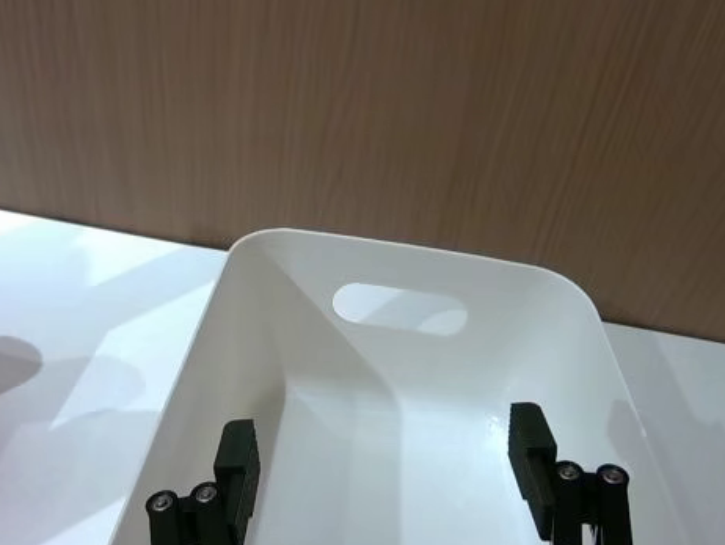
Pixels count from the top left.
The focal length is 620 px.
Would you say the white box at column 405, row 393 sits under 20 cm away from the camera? No.
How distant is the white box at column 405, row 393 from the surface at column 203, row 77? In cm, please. Estimated: 26 cm.
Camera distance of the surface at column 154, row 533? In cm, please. 13 cm from the camera.
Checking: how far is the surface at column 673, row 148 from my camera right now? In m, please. About 0.43 m from the camera.
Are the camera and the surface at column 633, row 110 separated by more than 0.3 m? Yes.
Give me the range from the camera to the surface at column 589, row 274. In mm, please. Roughly 506 mm.
